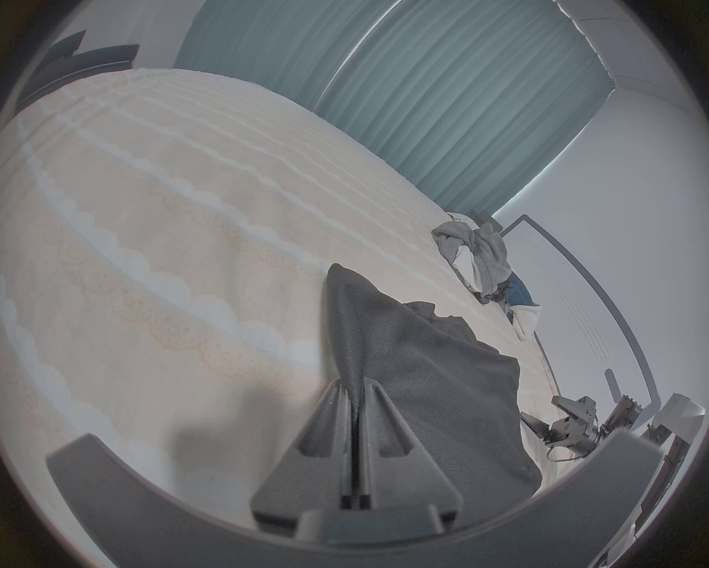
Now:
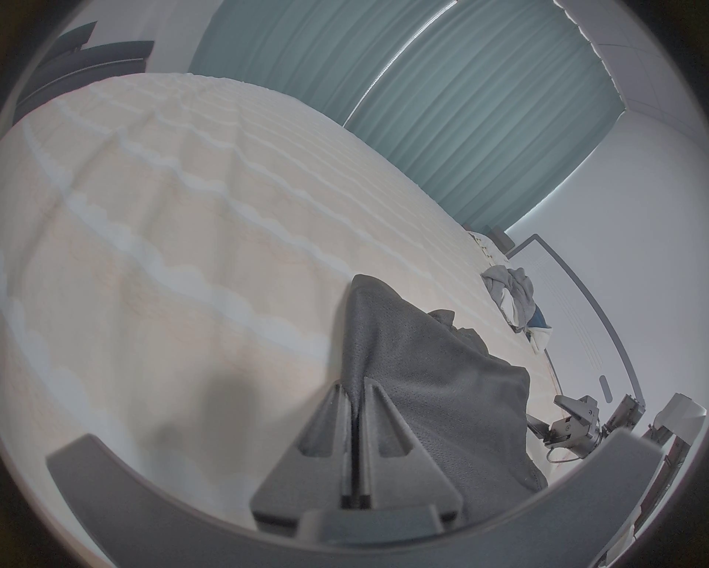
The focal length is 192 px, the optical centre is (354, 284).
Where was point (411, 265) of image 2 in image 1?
[221, 156]
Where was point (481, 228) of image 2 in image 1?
[465, 212]
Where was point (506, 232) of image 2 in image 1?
[494, 216]
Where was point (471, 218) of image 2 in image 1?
[454, 201]
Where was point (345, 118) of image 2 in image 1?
[314, 102]
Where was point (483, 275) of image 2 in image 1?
[435, 232]
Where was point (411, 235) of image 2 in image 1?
[274, 150]
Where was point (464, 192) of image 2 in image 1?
[443, 173]
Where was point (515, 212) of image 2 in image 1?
[502, 194]
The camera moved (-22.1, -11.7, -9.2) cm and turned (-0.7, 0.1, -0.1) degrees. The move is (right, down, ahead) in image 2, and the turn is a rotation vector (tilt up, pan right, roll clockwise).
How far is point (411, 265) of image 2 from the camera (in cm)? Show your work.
Same point in image 1: (221, 156)
Lens distortion: too large to triangulate
Depth ≈ 25.0 cm
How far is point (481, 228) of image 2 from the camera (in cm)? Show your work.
Same point in image 1: (465, 212)
Lens distortion: too large to triangulate
Depth ≈ 160.2 cm
